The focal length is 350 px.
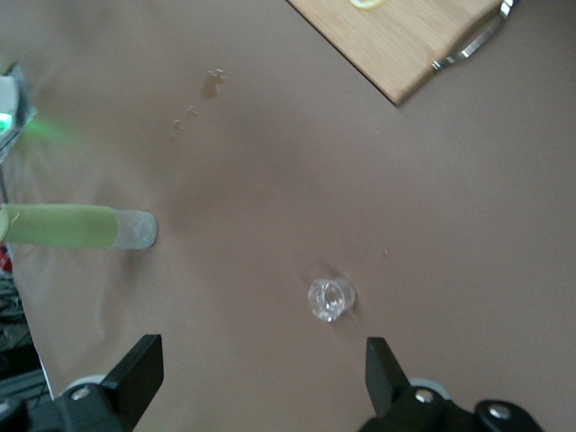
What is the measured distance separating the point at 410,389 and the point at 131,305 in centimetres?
65.6

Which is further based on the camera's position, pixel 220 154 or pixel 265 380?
pixel 220 154

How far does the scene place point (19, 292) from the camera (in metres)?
0.831

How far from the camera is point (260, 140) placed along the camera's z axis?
558mm

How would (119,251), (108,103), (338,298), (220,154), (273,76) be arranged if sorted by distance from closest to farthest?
(338,298) < (273,76) < (220,154) < (119,251) < (108,103)

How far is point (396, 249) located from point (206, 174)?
34.1 centimetres

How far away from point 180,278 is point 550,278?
1.747 ft

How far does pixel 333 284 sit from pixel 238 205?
201 mm

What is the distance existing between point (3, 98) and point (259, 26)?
719mm

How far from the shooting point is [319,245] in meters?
0.499

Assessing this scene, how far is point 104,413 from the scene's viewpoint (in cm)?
9.0

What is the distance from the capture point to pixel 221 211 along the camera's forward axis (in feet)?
1.907

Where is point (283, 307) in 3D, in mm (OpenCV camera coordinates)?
(-10, 133, 517)

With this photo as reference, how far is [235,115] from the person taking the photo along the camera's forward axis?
584 mm

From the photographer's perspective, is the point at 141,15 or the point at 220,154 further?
the point at 141,15

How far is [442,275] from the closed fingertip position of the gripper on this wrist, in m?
0.326

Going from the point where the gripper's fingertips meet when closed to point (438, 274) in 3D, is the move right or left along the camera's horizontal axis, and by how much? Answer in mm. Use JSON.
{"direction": "right", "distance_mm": 193}

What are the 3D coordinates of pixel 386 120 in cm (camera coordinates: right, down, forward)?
(13.0, -13.2, 46.9)

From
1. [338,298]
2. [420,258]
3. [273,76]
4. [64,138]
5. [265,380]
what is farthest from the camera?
[64,138]

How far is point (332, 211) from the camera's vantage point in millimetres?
494

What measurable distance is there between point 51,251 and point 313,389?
67.0cm

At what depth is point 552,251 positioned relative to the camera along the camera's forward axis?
37.7cm

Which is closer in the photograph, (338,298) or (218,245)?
(338,298)

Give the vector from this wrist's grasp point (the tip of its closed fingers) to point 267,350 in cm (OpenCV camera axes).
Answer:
(-2.3, 14.0, 35.9)

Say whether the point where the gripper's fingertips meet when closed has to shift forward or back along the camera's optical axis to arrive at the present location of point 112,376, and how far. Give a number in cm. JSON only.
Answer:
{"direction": "back", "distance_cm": 5.0}

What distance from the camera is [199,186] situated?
1.994 ft

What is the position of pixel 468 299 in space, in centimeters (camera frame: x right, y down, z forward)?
(21.1, 9.7, 40.9)
